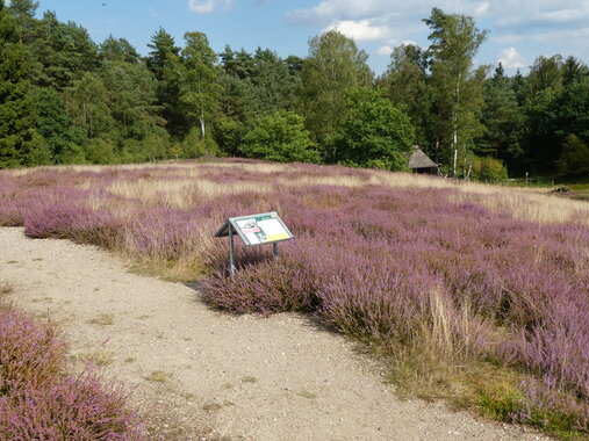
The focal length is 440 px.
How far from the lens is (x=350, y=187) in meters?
14.3

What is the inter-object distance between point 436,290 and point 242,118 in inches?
2344

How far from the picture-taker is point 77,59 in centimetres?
5258

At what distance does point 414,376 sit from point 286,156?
34032 mm

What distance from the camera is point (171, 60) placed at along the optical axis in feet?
161

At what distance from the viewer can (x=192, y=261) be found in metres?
6.81

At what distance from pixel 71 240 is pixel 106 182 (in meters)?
6.68

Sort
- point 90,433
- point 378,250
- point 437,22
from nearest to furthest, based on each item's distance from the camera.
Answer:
point 90,433
point 378,250
point 437,22

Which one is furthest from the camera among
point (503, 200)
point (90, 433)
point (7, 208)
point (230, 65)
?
point (230, 65)

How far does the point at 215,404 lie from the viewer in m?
3.24

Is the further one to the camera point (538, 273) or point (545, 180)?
point (545, 180)

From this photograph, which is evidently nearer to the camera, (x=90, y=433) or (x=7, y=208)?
(x=90, y=433)

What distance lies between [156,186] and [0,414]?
479 inches

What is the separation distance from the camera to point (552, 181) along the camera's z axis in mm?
52267

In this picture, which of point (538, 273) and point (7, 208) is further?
point (7, 208)

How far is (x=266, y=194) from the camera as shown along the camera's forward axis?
11.3 meters

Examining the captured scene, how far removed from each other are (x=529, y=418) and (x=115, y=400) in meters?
2.70

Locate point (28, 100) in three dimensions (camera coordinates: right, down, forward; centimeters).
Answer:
(-1865, -843, 2993)

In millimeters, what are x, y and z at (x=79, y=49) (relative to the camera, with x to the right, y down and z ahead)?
(-28345, -22597, 56769)

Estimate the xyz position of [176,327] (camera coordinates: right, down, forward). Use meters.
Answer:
(-1.26, 1.14, 4.65)

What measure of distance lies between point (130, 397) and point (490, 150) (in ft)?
222

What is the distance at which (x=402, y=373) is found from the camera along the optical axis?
3703mm

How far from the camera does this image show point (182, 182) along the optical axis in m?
14.6
